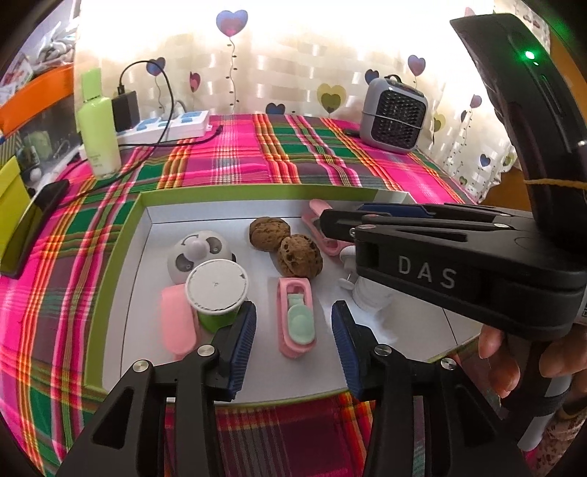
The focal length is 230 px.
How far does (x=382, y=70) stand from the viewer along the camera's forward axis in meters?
0.38

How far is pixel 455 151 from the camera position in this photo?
62.1 centimetres

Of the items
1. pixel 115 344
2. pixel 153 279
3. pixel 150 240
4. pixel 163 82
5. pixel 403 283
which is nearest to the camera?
pixel 403 283

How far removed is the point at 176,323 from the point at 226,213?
10.3 centimetres

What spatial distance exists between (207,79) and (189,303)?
17.77 inches

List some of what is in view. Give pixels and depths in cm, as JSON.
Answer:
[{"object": "white panda-faced ball", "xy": [200, 255], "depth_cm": 13.2}, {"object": "mint-green insert", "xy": [296, 317], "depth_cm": 11.4}, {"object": "white foil lid", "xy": [216, 290], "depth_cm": 10.7}, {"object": "shallow white tray", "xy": [139, 278], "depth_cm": 13.4}]

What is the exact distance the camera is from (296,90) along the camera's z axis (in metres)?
0.41

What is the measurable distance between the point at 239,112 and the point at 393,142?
31.6 centimetres

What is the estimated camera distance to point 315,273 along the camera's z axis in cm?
14.2

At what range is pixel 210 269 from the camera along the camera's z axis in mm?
113

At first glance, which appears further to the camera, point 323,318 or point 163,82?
point 163,82

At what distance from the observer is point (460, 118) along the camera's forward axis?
1.456ft

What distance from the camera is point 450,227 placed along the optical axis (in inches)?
2.74

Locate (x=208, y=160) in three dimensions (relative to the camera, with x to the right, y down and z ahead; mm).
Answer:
(-104, -110, 249)

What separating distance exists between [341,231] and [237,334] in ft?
0.26

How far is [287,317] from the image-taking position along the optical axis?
11.4cm

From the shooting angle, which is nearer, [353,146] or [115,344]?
[115,344]

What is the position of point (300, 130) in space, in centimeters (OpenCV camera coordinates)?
(1.3, -20.9, 35.6)
